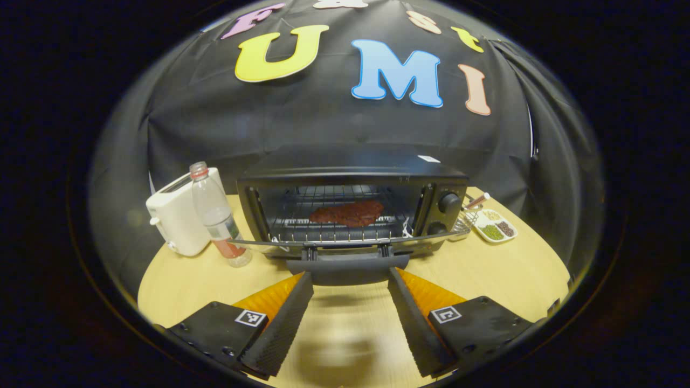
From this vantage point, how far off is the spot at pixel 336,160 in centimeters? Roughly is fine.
Looks like 27 centimetres.
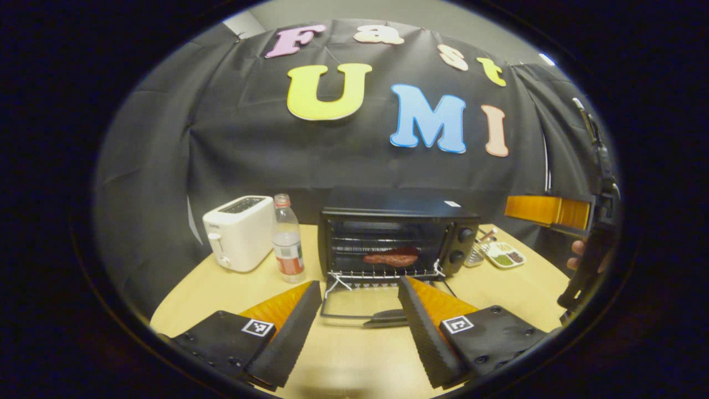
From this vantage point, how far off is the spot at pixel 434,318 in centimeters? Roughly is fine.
Looks like 7 centimetres.
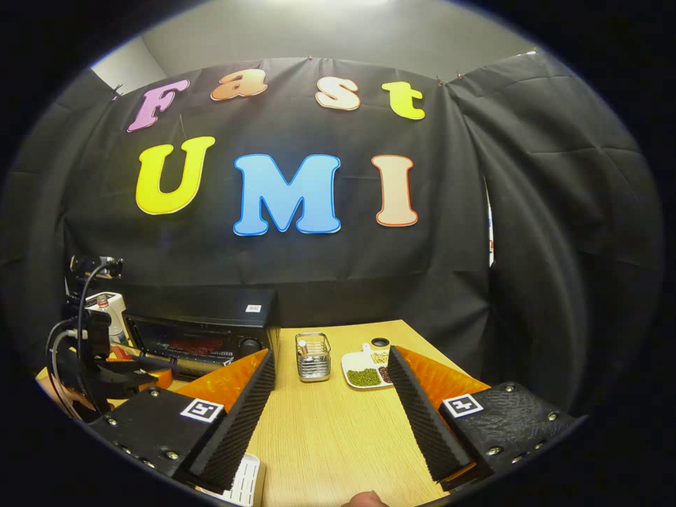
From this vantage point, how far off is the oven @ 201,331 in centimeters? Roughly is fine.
Looks like 33 centimetres.
